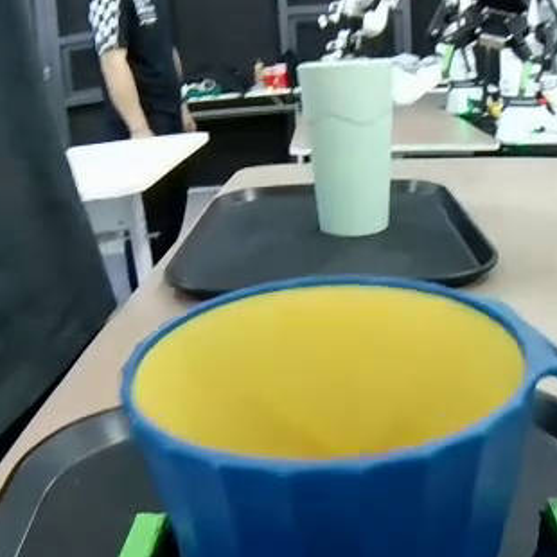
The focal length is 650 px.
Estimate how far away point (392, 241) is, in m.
0.57
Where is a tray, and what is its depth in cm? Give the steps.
Position in the image: (257, 236)
Endpoints: (182, 245), (478, 230)
Size in pixels = sqrt((478 - 182)**2 + (245 - 230)**2) = 296 px
True size ~ 26.5 cm
Distance from the camera = focal length * true size / size in pixels = 650 * 26.5 / 296 = 58.2 cm
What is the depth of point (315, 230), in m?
0.61
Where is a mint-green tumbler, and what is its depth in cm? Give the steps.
Position in the image: (349, 105)
Endpoints: (311, 150), (390, 146)
Size in pixels = sqrt((390 - 311)**2 + (150 - 146)**2) = 79 px
True size ~ 7.1 cm
Distance from the camera = focal length * true size / size in pixels = 650 * 7.1 / 79 = 58.4 cm
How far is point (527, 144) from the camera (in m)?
1.81
